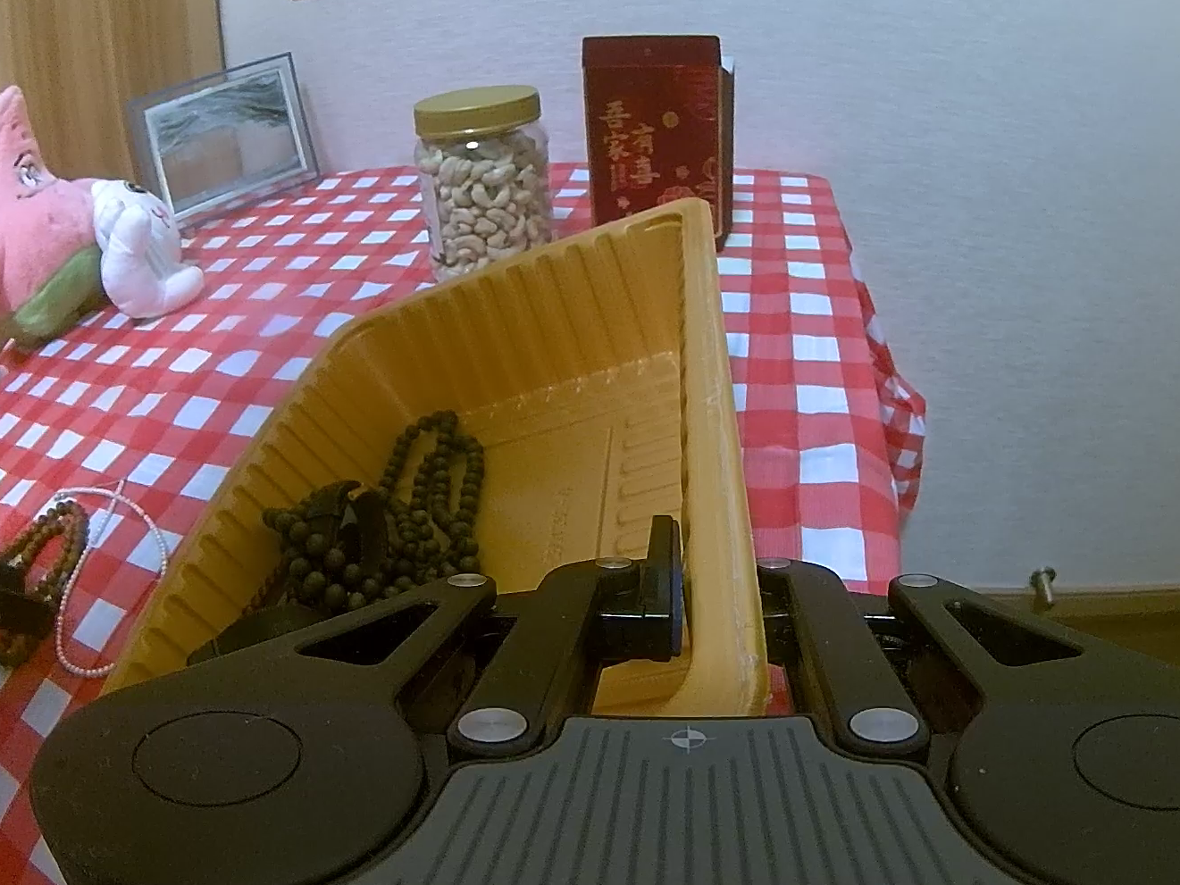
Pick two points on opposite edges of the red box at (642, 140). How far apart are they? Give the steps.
True size ≈ 11.1 cm
Opposite edges: (586, 140), (732, 140)
Apparent size = 732 - 586 = 146 px
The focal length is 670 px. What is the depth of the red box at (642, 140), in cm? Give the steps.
Distance from the camera = focal length · true size / apparent size = 670 · 11.1 / 146 = 50.9 cm
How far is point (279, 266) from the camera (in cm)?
51.8
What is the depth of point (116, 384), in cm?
36.1
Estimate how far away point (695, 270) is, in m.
0.210
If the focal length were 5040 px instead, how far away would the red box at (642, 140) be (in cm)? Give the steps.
Distance from the camera = focal length · true size / apparent size = 5040 · 11.1 / 146 = 383.2 cm
